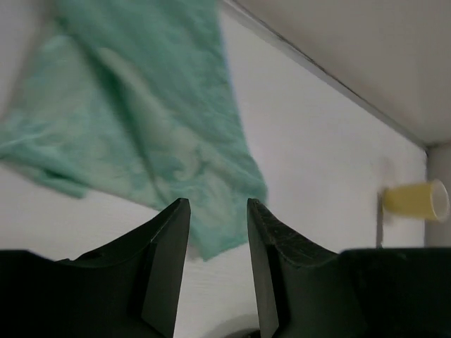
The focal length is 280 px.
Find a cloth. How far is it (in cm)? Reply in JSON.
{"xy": [124, 112], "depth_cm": 33.2}
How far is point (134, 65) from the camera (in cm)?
34.5
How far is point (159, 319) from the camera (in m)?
0.086
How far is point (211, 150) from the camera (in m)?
0.385
